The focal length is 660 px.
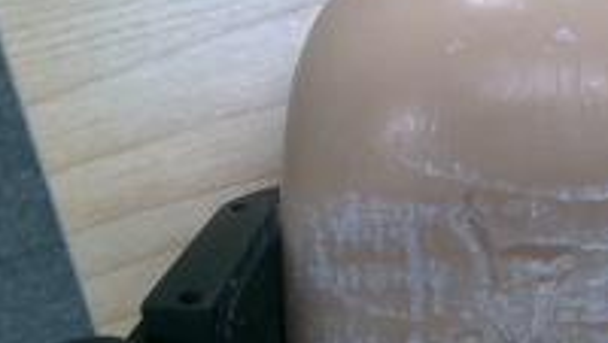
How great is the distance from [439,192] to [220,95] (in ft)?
0.180

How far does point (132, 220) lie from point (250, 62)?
3.3cm

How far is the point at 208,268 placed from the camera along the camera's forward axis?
0.073 meters

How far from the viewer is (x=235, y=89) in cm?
11.1

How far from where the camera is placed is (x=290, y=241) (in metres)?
0.077

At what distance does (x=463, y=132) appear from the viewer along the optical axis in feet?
0.215

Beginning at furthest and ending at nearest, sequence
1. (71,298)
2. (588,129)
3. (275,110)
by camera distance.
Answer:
(71,298), (275,110), (588,129)

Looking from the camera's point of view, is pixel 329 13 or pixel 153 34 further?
pixel 153 34

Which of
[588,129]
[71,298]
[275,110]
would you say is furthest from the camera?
[71,298]

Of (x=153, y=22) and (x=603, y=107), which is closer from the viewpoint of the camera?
(x=603, y=107)

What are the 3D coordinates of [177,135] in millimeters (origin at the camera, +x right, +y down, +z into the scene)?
(-20, -6, 114)

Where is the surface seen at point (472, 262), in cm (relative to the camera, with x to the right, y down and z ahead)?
(1.7, 0.9, 6.6)

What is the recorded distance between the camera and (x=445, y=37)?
68 millimetres

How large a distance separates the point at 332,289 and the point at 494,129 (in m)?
0.024

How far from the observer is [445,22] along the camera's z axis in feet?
0.225

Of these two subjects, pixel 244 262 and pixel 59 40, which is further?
pixel 59 40

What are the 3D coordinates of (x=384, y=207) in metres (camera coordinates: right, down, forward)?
(0.008, 0.004, 0.068)

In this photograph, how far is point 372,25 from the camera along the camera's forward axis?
72mm

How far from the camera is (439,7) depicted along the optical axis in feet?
0.227

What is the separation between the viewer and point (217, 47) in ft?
0.366

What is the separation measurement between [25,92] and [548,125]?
3.49 inches

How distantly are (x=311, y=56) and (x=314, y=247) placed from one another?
0.073ft

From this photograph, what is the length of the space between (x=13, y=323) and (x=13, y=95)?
0.864 ft
